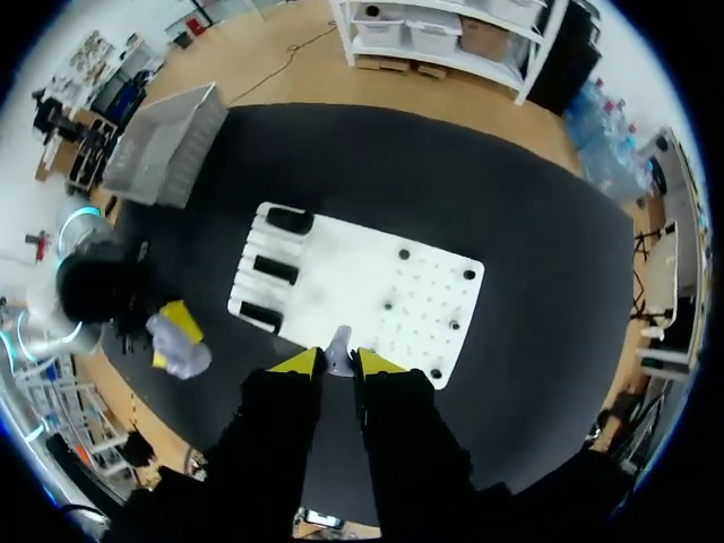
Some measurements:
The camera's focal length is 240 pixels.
### What is the distance between the camera and the spot at column 282, row 300?
a) 284 mm
b) 586 mm
a

### please estimate depth for the small pale earbud at column 338, row 348
a) 37 mm
b) 63 mm
c) 22 mm
d) 105 mm
d

### Is the spot at column 389, row 130 or is the spot at column 267, row 98 the farther one from the camera?
a) the spot at column 389, row 130
b) the spot at column 267, row 98
b

### What distance separates the spot at column 189, row 94 from the camera?
a) 1813 mm
b) 998 mm
c) 302 mm
d) 549 mm
c

### Camera distance of the spot at column 216, row 382?
a) 139 mm
b) 1346 mm
c) 631 mm
d) 296 mm
d

### What distance is the spot at column 188, row 390 from the camera at?
a) 180 mm
b) 508 mm
c) 108 mm
d) 303 mm
d

